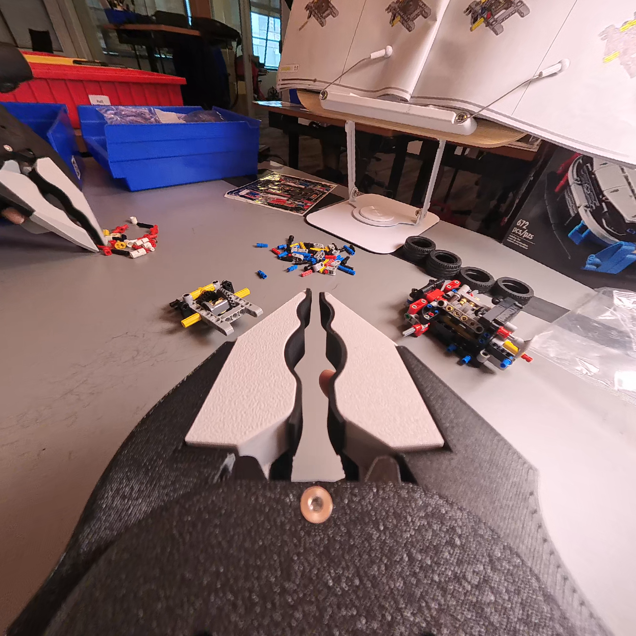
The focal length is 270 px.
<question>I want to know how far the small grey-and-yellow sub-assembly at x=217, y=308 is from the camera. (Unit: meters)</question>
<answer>~0.249 m</answer>
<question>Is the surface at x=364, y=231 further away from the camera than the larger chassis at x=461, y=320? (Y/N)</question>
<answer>Y</answer>
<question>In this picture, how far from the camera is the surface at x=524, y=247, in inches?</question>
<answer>~16.7 in</answer>
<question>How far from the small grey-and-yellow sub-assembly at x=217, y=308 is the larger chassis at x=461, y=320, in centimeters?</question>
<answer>~22.7 cm</answer>
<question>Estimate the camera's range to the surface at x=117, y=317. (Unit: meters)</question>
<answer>~0.258 m</answer>
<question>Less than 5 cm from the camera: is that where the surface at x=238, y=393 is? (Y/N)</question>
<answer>N</answer>
